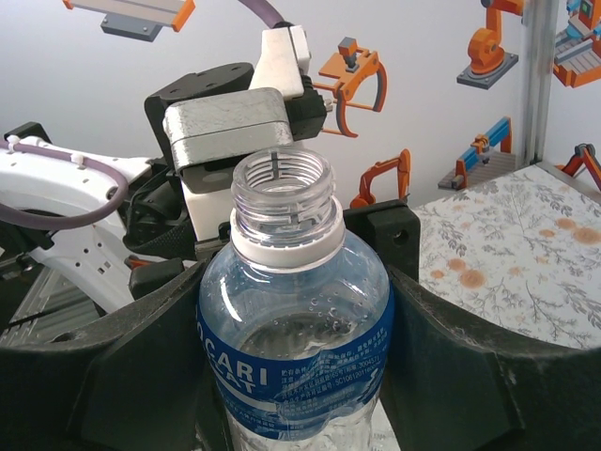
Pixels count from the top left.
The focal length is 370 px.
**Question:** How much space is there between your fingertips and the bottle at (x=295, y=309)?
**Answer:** 1.9 in

